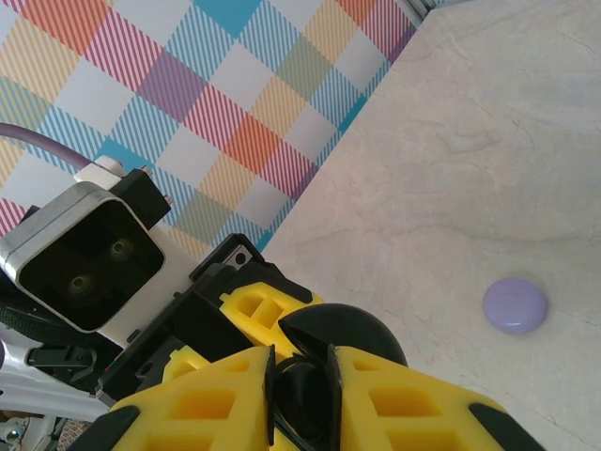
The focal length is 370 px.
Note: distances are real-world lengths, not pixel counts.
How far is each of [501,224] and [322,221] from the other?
0.987 feet

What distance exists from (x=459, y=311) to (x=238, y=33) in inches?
22.33

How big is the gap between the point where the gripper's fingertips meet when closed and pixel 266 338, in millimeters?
43

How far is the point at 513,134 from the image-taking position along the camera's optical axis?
16.52 inches

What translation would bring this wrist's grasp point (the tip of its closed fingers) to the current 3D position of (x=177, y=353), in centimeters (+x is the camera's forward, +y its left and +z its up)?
(4.5, 4.6, -1.3)

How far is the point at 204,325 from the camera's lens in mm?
163

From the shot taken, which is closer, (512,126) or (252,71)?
(512,126)

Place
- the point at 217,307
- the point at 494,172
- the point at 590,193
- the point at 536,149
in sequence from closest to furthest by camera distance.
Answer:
1. the point at 217,307
2. the point at 590,193
3. the point at 536,149
4. the point at 494,172

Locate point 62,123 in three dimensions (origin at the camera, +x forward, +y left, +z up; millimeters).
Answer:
(588, 375, 166)

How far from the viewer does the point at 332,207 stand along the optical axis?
62.5 centimetres

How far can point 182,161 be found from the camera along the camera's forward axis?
679 mm

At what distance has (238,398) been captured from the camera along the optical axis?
0.065m

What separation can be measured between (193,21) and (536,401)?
2.226 feet

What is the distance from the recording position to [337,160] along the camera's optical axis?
0.688 metres

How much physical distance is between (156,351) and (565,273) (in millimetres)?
330

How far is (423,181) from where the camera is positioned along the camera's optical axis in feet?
1.616

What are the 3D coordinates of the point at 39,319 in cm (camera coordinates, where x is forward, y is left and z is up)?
(19.5, 13.7, -5.0)

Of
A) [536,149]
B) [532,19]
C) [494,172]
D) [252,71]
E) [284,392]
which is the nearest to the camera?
[284,392]

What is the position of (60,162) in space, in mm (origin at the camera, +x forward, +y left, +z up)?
(604, 389, 107)

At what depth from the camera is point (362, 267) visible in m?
0.505

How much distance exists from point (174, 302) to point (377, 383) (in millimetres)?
119

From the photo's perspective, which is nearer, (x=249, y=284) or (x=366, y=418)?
(x=366, y=418)

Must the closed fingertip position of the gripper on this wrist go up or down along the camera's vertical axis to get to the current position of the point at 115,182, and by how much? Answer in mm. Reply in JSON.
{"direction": "up", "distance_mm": 53}

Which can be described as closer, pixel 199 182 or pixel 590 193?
pixel 590 193

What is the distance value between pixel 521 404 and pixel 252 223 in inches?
22.67

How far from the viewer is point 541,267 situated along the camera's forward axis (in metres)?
0.329

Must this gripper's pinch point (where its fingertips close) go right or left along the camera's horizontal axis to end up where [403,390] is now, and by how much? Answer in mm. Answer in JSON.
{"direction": "right", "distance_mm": 18}
